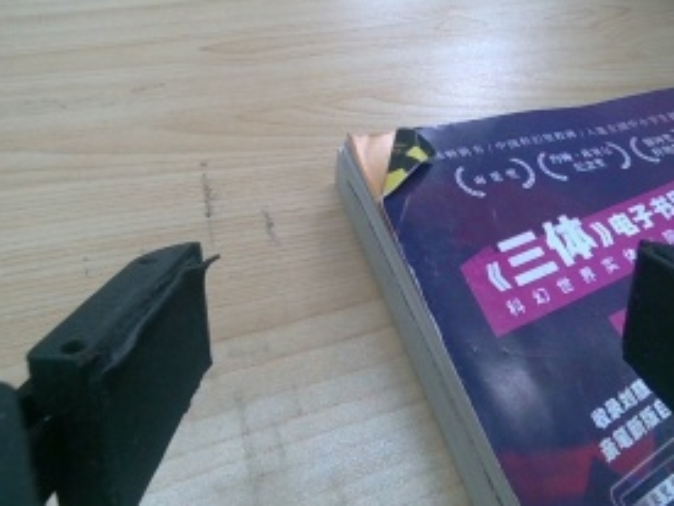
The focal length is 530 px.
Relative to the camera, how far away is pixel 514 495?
0.393ft

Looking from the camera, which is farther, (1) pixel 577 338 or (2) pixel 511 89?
(2) pixel 511 89

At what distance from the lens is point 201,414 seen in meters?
0.155

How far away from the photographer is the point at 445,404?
14.6cm

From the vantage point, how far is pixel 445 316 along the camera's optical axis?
145 mm

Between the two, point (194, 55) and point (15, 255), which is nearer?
point (15, 255)

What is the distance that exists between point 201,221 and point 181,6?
0.501 ft

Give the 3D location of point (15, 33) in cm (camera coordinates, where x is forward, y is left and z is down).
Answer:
(26.2, 15.7, -10.8)

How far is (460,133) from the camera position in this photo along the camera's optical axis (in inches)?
7.46

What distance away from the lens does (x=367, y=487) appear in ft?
0.476

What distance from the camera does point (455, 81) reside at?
0.844 feet

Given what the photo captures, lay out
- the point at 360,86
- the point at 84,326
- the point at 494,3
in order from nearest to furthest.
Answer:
the point at 84,326
the point at 360,86
the point at 494,3

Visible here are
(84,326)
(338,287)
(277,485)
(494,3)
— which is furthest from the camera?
(494,3)

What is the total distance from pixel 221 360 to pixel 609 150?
157mm

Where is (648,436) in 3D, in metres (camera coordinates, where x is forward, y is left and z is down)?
(0.130, -0.078, 0.046)

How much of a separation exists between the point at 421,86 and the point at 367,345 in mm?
141

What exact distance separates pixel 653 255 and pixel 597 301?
70 mm

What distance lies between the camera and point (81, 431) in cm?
6.4

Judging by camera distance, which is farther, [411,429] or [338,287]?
[338,287]

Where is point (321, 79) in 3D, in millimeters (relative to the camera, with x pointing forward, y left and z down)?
(252, 7, -83)

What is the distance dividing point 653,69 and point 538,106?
0.081m

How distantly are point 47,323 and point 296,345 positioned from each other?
79mm

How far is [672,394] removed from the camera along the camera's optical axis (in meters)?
0.085
